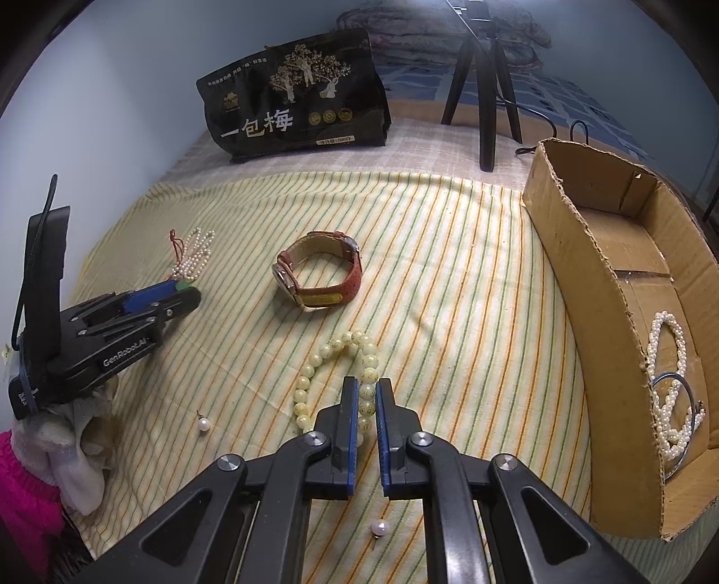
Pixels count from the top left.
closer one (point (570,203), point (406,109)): Point (570,203).
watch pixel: (321,274)
